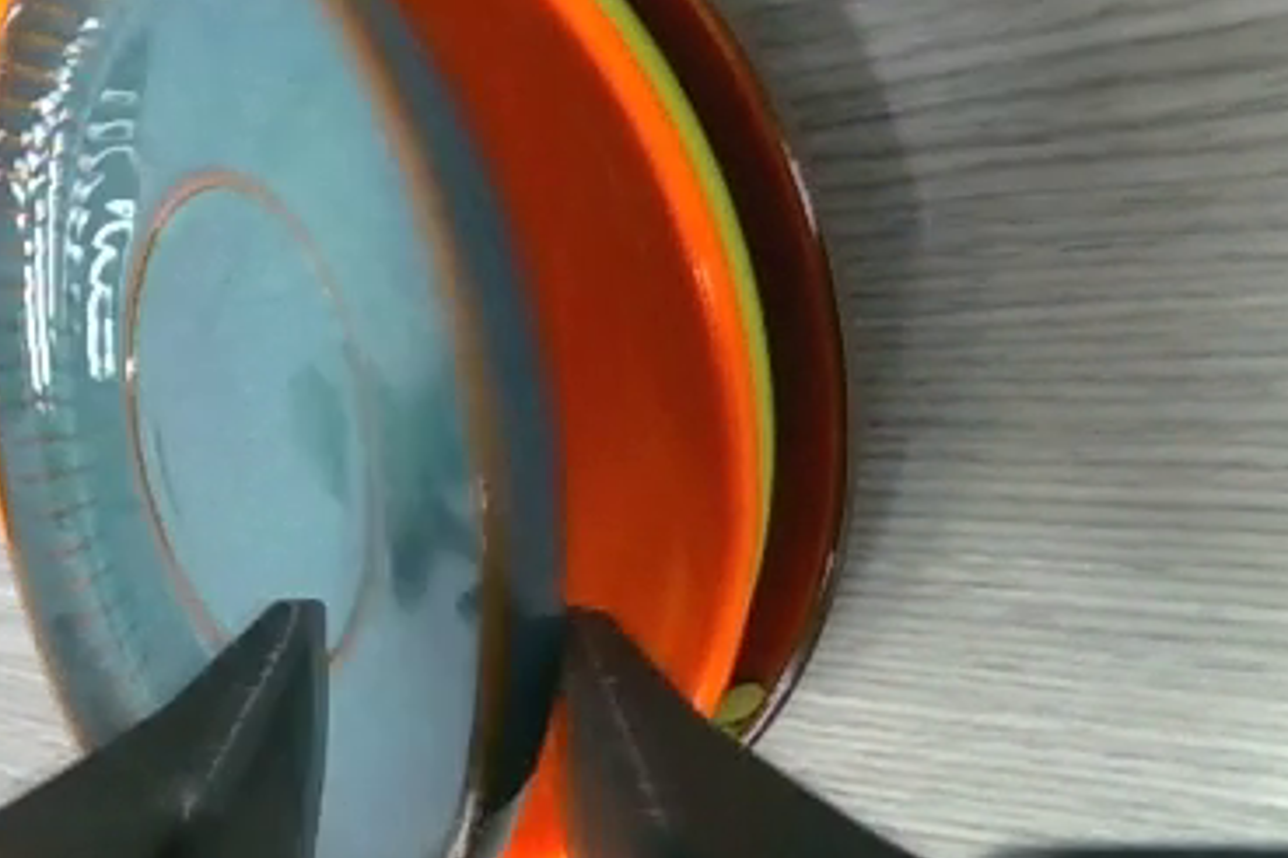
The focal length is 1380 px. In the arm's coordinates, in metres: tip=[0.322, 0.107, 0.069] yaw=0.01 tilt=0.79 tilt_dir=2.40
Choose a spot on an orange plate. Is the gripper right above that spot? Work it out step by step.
Orange plate: at (600, 166)
Where the gripper would land: (434, 629)
Gap right in the picture ≈ 0.010 m
Gap up in the picture ≈ 0.049 m
Picture right, in the arm's axes = (cos(yaw), sin(yaw)) = (cos(0.01), sin(0.01)) = (1.000, 0.010)
Picture up, in the arm's axes = (-sin(yaw), cos(yaw)) = (-0.010, 1.000)
Move = gap right × picture right + gap up × picture up = 0.010 × (1.000, 0.010) + 0.049 × (-0.010, 1.000) = (0.010, 0.049) m
Goal = tip + move = (0.322, 0.107) + (0.010, 0.049) = (0.332, 0.156) m
Distance to move = √(0.010² + 0.049²) = 0.050 m
Lined up (within 0.02 m)? 0.050 ≥ 0.02, so no
